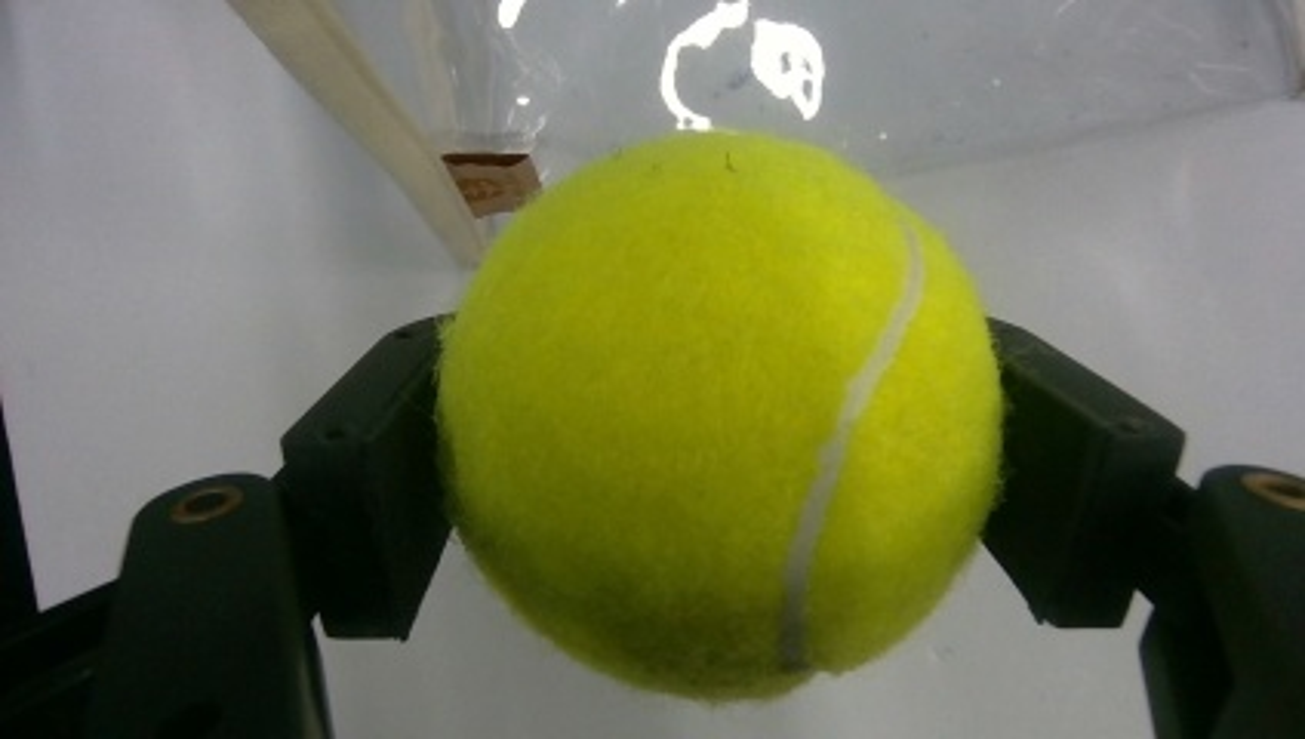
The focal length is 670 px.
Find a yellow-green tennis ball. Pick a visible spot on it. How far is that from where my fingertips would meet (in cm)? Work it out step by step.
Where the fingertips would meet: at (703, 420), depth ≈ 11.2 cm
Yellow-green tennis ball: at (721, 392), depth ≈ 6.2 cm
Forward = object depth − fingertip depth = 6.2 − 11.2 = -5.0 cm
Right of the fingertips ≈ -0.2 cm
Down from the fingertips ≈ -0.6 cm
Distance = √(forward² + right² + down²) = √((-5.0)² + (-0.2)² + (-0.6)²) = 5.0 cm
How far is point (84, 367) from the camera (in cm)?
19.4
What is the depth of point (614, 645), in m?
0.07
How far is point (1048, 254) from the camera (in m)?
0.18
